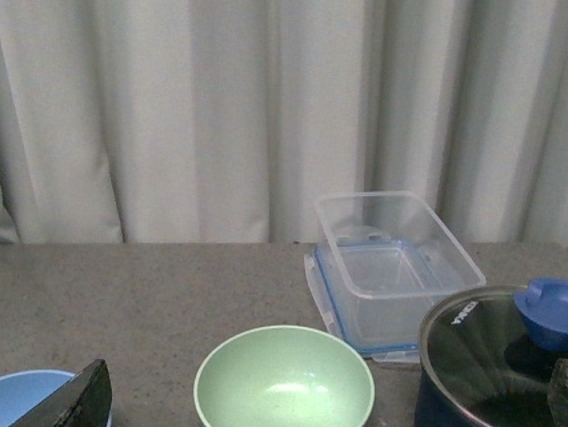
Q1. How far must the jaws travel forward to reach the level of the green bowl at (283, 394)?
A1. 252 mm

